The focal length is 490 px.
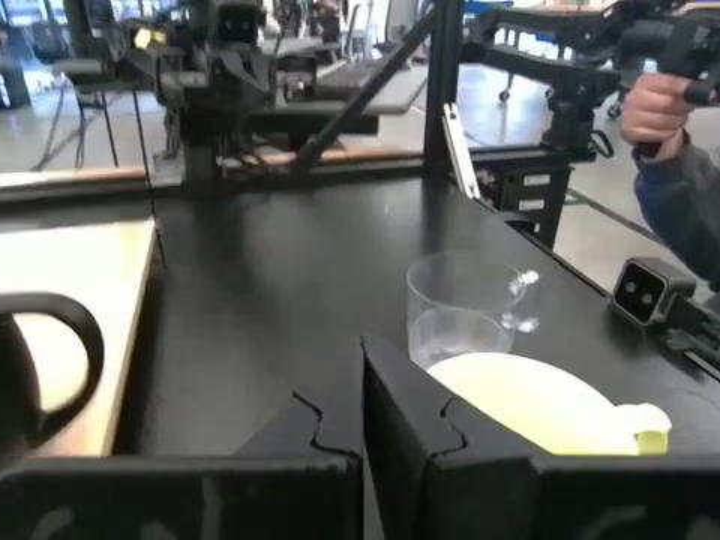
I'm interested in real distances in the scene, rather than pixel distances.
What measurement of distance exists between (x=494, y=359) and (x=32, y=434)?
0.217m

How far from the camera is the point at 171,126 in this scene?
66.4 cm

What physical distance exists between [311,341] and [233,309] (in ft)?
0.285

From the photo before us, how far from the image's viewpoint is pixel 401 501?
0.073m

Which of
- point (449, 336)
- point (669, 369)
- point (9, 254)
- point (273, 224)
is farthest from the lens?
point (273, 224)

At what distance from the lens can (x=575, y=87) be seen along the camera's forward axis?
2.552 feet

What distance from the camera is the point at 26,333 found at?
322mm

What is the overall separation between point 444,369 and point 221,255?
0.356m

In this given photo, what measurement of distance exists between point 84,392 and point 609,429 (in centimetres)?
22.6

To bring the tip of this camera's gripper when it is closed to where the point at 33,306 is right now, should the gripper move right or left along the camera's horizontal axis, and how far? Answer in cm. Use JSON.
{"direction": "left", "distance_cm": 13.8}

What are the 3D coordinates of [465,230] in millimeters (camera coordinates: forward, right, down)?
(581, 122, -46)

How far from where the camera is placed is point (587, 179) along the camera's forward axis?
10.847ft

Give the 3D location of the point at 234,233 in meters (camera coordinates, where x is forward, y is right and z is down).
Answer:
(0.569, -0.150, -0.044)

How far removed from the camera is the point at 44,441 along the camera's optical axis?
217mm

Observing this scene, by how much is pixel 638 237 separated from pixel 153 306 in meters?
2.601

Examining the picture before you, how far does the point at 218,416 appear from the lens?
31.6 centimetres

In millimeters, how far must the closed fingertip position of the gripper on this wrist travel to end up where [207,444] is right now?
227

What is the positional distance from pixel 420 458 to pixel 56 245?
19.25 inches

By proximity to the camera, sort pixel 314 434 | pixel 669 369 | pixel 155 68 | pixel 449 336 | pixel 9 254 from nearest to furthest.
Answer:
1. pixel 314 434
2. pixel 449 336
3. pixel 669 369
4. pixel 9 254
5. pixel 155 68

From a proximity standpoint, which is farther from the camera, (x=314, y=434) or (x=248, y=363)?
(x=248, y=363)

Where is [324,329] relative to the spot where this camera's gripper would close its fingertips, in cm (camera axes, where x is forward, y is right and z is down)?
(29.6, -3.0, 2.9)

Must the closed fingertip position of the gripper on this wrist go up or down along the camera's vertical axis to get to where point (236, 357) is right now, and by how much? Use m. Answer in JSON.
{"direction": "down", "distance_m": 0.048}

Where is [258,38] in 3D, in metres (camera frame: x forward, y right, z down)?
(0.540, -0.115, -0.262)

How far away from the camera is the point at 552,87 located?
801 mm

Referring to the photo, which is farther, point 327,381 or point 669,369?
point 669,369

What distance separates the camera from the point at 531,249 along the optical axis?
0.534 meters
